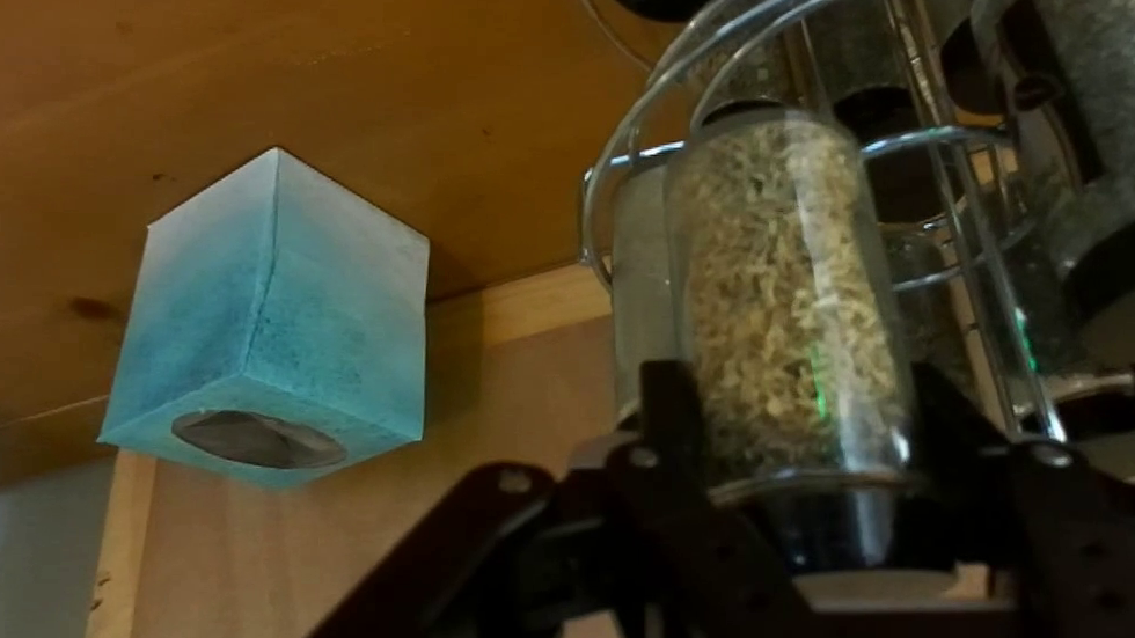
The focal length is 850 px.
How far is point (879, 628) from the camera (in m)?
0.092
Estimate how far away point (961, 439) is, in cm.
13.5
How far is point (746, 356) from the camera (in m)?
0.145
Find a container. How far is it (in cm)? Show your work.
Position in the image: (786, 306)
Endpoints: (678, 319), (890, 287)
Span in pixels = √((890 - 678)² + (319 - 287)²) = 214 px
Actual span ≈ 3.9 cm
Distance from the camera = focal length · actual span / span in pixels = 850 · 3.9 / 214 = 15.5 cm
